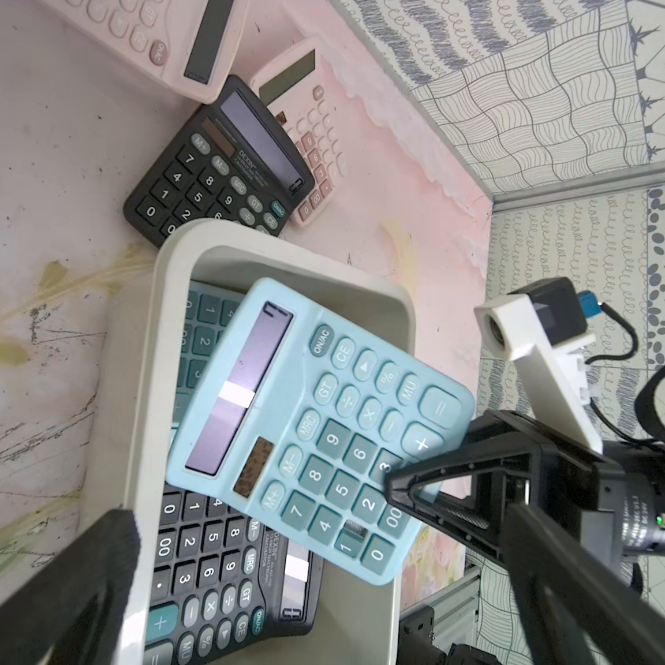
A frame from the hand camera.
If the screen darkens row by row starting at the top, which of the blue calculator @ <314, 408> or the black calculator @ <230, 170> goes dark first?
the black calculator
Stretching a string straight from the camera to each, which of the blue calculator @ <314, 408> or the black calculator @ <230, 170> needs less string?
the blue calculator
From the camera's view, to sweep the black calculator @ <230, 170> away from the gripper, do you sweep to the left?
yes
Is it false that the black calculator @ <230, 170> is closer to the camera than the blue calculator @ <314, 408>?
yes
